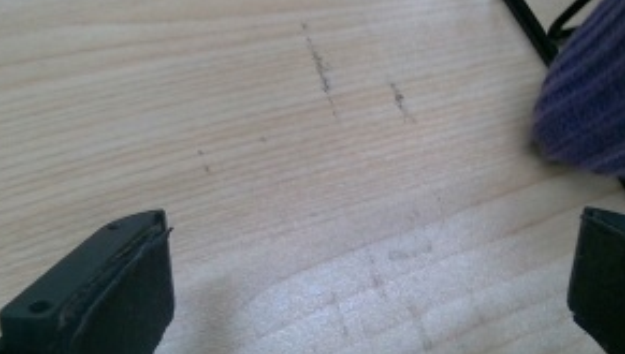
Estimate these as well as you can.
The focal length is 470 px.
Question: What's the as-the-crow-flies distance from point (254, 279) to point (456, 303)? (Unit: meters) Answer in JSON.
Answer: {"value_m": 0.055}

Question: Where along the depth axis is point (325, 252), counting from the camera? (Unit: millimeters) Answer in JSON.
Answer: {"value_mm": 129}

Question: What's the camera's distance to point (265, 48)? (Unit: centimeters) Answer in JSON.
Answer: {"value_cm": 15.9}

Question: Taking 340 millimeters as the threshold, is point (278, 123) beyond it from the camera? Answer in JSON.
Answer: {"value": false}

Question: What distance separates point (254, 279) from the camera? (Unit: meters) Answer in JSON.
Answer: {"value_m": 0.126}

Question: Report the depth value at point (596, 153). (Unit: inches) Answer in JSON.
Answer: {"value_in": 4.8}

